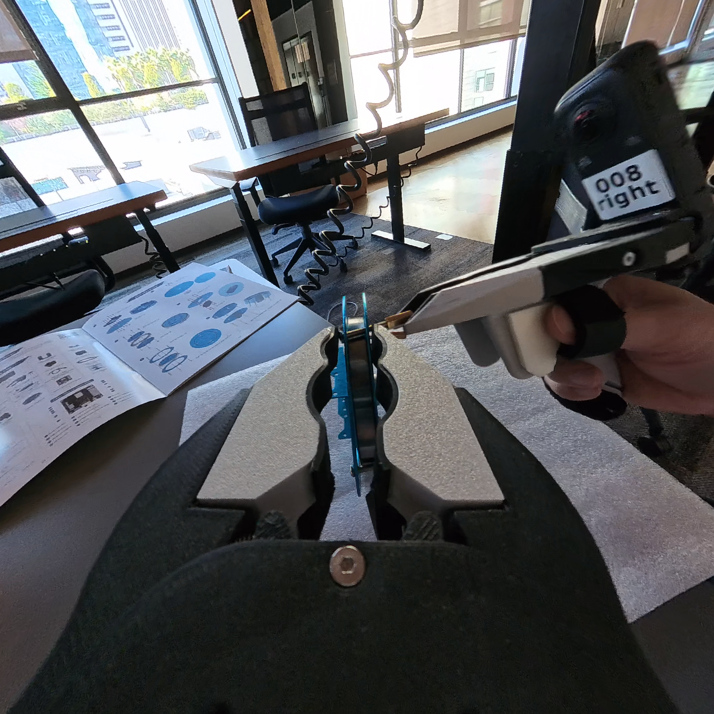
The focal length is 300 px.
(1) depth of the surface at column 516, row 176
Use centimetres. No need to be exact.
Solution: About 47 centimetres from the camera.
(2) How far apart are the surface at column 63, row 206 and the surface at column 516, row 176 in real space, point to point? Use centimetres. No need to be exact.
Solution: Looks like 164 centimetres.
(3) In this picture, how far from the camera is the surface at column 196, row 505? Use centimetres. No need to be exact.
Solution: Looks like 6 centimetres.
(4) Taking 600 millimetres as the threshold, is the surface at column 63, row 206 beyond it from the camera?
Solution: yep
